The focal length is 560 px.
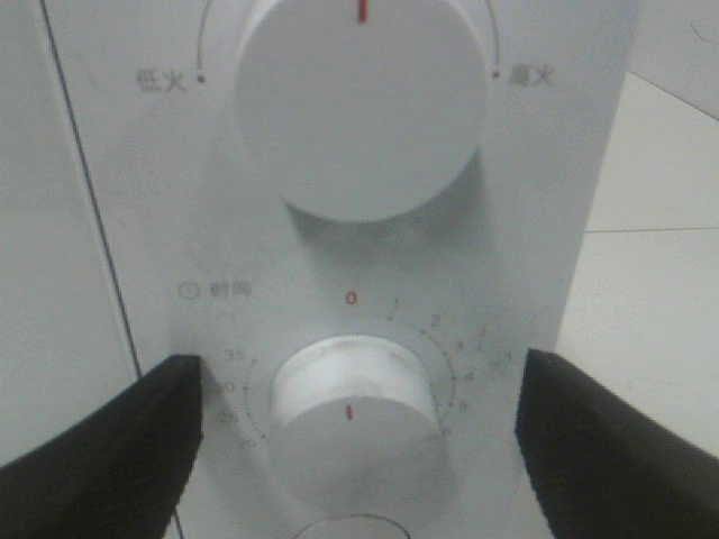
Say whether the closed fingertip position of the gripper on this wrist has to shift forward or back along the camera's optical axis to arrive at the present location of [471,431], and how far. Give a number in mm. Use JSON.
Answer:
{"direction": "forward", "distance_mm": 20}

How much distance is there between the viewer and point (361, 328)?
0.120 metres

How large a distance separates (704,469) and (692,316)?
0.310m

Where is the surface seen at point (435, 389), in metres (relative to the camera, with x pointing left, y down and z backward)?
(-0.018, 0.033, -0.131)

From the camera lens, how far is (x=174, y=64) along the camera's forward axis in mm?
90

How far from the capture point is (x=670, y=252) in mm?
406

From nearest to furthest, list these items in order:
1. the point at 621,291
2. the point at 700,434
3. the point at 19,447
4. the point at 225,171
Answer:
the point at 225,171
the point at 19,447
the point at 700,434
the point at 621,291

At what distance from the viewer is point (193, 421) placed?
11.4 centimetres

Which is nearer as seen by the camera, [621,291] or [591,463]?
[591,463]

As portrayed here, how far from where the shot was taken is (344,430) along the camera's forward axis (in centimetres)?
11.3

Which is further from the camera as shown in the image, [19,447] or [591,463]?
[19,447]

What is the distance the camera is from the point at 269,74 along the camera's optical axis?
2.96 inches

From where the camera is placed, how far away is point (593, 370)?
0.299 metres

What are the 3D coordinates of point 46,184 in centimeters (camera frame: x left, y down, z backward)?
(5.5, -1.1, -9.9)

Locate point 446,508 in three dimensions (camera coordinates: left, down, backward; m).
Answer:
(-0.024, 0.072, -0.156)

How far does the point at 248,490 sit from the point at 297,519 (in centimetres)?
1.8

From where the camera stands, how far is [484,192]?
4.15 inches

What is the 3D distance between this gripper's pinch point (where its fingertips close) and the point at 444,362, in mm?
21

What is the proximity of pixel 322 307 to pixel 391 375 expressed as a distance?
2.0 cm

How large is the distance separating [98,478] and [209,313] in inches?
1.73

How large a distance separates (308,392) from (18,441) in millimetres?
74

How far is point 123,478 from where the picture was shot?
83 mm

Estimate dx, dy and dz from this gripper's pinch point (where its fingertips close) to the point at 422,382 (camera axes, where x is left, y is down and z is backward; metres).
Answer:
(-0.014, -0.002, 0.000)

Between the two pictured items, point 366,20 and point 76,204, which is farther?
point 76,204

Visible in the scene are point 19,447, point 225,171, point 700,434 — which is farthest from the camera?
point 700,434

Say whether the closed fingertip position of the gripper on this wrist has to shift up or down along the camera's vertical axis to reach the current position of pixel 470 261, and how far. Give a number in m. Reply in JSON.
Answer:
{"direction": "up", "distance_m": 0.029}
